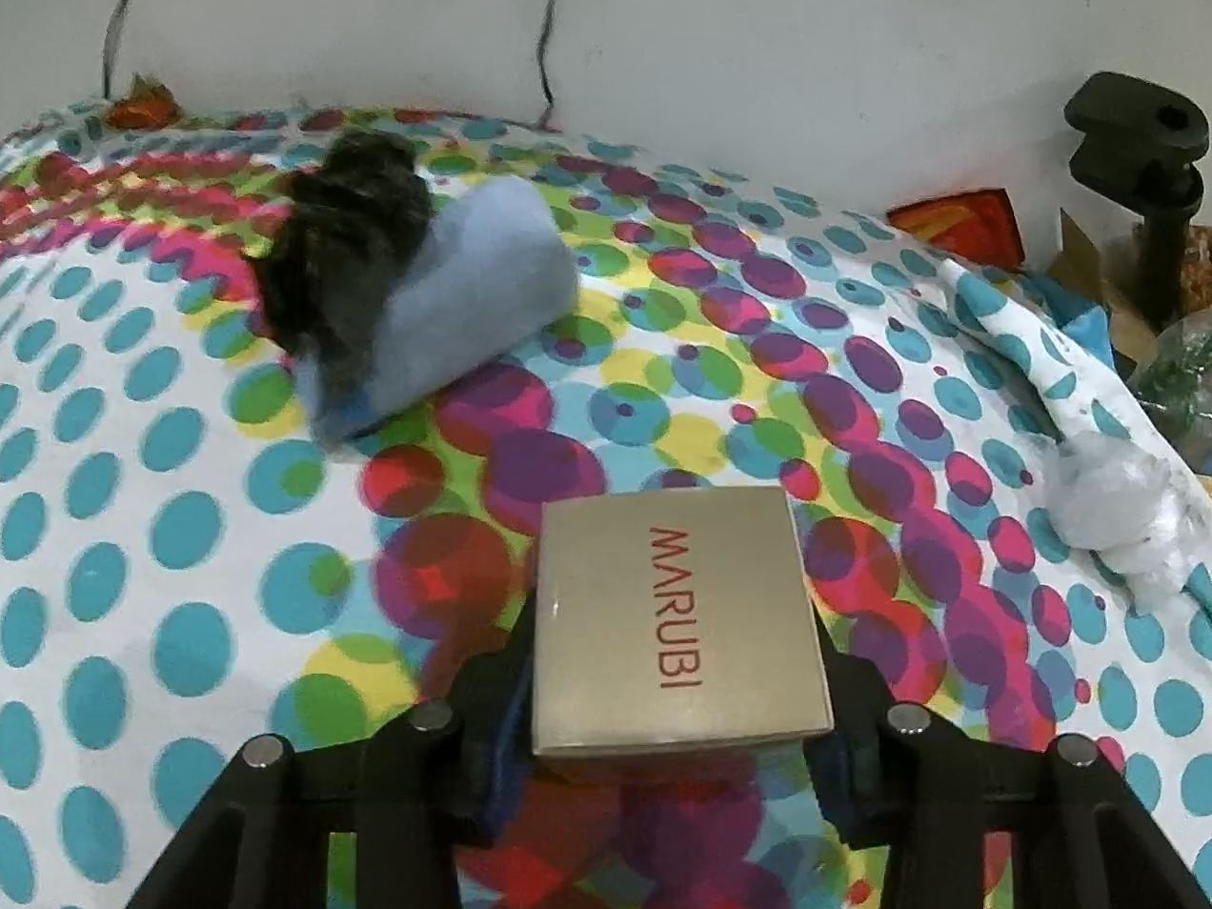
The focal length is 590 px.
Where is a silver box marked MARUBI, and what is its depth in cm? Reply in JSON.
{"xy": [673, 609], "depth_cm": 8.6}
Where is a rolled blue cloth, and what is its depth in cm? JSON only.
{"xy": [477, 293], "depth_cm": 14.8}
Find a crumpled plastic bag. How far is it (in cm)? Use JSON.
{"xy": [1122, 515], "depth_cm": 15.9}
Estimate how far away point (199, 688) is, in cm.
9.4
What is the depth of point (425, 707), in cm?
7.6
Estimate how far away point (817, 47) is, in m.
0.242
